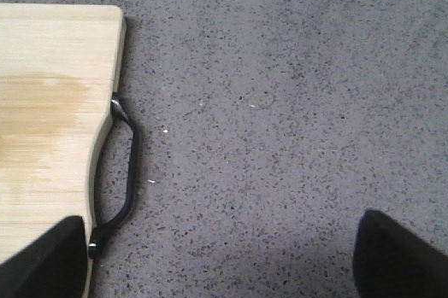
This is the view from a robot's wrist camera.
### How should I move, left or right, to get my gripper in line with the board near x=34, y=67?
Left

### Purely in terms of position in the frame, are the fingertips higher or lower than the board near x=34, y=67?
Lower

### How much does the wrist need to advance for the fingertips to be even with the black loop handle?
About 115mm

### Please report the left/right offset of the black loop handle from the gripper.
Left 73mm

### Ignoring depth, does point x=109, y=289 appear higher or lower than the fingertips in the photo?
Lower

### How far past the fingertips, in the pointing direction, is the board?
About 201mm

